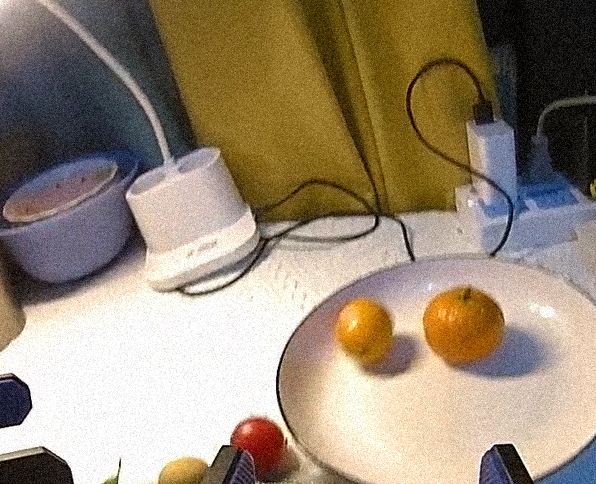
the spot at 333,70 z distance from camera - 40 cm.
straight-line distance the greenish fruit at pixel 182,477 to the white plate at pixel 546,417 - 18 cm.
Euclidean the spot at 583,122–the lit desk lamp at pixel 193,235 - 33 cm.
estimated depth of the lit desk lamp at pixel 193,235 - 46 cm.
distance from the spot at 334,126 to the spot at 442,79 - 10 cm.
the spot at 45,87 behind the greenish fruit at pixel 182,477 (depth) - 29 cm.
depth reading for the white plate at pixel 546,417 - 23 cm.
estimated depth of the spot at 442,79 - 38 cm.
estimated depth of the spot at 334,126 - 43 cm.
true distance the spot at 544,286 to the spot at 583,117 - 14 cm.
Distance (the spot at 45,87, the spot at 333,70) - 32 cm.
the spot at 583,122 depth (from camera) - 34 cm.
